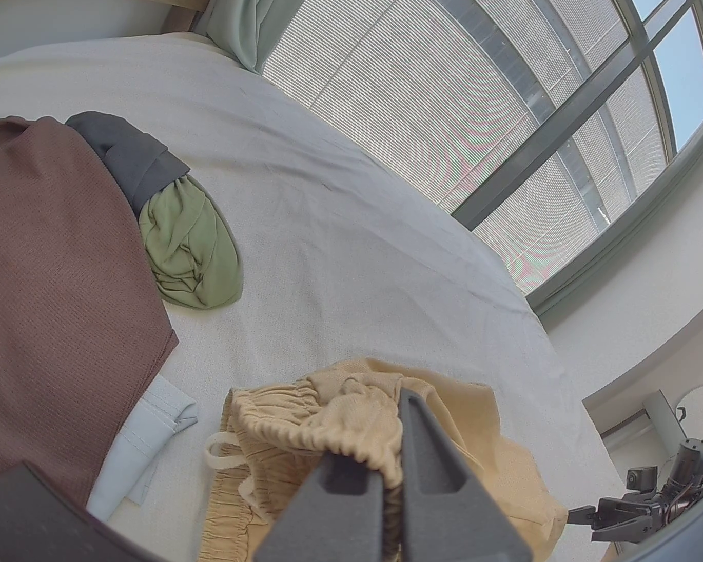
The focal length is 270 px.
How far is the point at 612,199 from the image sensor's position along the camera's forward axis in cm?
127.0

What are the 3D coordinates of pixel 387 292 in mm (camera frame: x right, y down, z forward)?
(60, 20, 446)

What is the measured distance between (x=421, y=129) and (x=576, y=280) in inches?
62.59

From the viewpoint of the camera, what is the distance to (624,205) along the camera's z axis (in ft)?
4.249

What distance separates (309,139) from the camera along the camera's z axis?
0.681 meters

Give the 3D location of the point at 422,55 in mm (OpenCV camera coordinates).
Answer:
(277, -951, 861)

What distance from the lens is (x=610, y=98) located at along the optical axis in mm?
830

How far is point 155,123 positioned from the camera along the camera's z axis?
310 millimetres

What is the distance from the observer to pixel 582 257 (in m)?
1.468

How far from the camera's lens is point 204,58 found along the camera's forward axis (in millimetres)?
568

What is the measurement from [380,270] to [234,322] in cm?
28.7

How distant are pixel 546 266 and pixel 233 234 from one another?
2.089 meters

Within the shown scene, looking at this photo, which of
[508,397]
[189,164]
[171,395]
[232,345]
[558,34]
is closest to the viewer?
[171,395]

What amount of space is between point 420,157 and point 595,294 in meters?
1.652

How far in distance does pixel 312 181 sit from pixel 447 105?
94.1 centimetres

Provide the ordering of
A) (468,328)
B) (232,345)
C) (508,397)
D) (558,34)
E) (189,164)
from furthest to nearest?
1. (558,34)
2. (468,328)
3. (508,397)
4. (189,164)
5. (232,345)

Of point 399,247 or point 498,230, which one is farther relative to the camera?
point 498,230

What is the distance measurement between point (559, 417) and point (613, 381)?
1.393m

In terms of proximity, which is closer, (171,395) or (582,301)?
(171,395)

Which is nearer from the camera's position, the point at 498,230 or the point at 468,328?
the point at 468,328

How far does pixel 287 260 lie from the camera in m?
0.344

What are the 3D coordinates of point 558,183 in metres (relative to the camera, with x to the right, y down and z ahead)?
(1.211, -0.560, 1.211)

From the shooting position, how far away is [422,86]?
3.154ft
